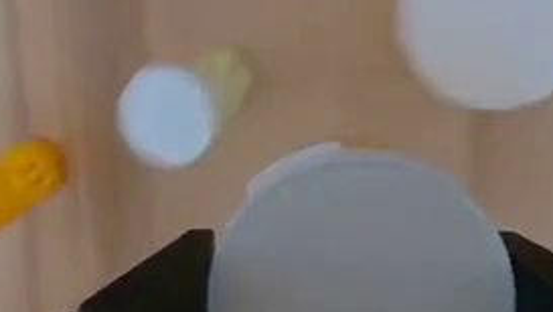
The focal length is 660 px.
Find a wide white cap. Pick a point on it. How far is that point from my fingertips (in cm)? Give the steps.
Where the fingertips would meet: pixel (357, 271), depth ≈ 11.0 cm
Wide white cap: pixel (167, 118), depth ≈ 16.9 cm
Ahead = object depth - fingertip depth = 16.9 - 11.0 = 5.9 cm
Right of the fingertips ≈ -4.3 cm
Down from the fingertips ≈ -2.9 cm
Straight-line distance = √(ahead² + right² + down²) = √(5.9² + (-4.3)² + (-2.9)²) = 7.9 cm
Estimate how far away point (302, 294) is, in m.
0.09
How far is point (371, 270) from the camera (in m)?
0.09
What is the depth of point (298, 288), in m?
0.09
